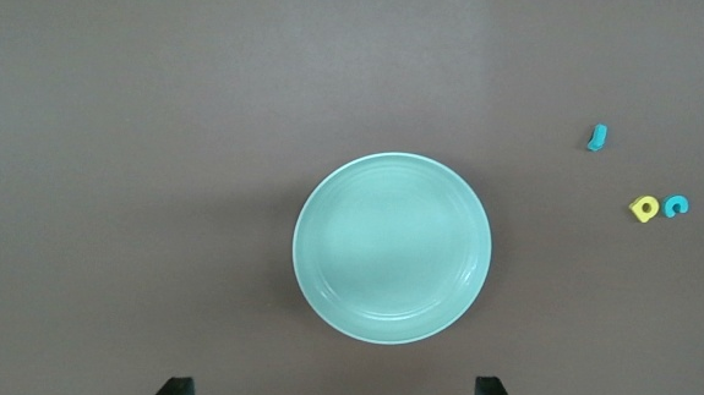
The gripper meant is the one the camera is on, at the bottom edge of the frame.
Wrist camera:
**so is the green plate near (393, 245) left of the tool tip or what**
No.

